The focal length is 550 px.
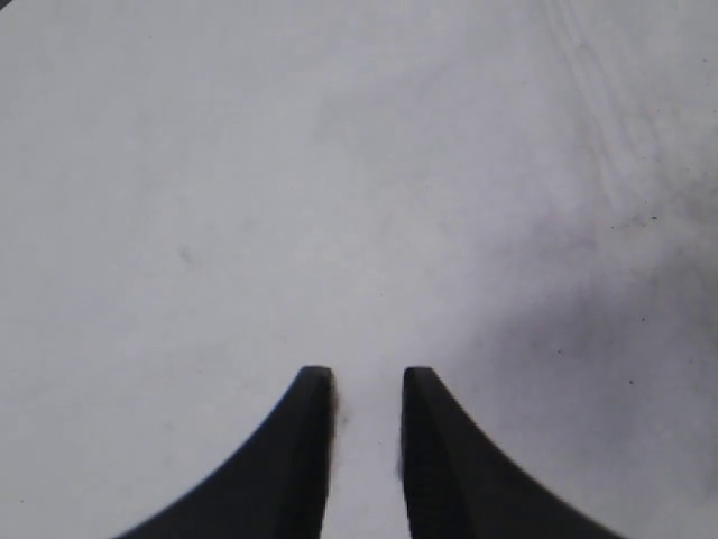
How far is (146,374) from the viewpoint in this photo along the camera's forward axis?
299 millimetres

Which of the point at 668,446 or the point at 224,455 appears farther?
the point at 224,455

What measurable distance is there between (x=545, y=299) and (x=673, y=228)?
0.053 m

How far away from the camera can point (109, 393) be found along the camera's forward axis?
0.307 m

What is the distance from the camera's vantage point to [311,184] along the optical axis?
0.276m

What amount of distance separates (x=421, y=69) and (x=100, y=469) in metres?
0.268

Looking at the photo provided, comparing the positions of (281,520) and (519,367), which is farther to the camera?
(519,367)

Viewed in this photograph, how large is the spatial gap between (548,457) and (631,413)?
0.035 m

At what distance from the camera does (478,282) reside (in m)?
0.235

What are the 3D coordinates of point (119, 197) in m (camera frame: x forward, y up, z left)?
(0.327, 0.028, 0.141)

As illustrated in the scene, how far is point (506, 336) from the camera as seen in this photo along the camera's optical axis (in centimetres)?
22.7

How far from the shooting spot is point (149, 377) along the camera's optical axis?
0.298 metres

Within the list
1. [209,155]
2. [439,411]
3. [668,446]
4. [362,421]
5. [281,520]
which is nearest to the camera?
[281,520]

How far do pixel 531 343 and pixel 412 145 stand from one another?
0.102 metres

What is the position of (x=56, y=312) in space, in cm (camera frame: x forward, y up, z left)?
(33.3, -4.0, 18.1)

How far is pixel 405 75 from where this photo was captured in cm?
26.4

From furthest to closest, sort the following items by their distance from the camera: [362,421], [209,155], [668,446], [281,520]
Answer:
[209,155]
[362,421]
[668,446]
[281,520]

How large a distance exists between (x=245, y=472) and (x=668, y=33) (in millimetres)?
231

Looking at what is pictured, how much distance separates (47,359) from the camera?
33.0 cm

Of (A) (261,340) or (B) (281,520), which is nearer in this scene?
(B) (281,520)

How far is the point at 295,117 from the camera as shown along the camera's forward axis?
0.286m

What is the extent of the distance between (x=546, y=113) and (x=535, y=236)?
0.172 feet

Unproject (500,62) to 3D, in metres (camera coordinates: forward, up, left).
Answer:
(0.246, 0.081, -0.062)
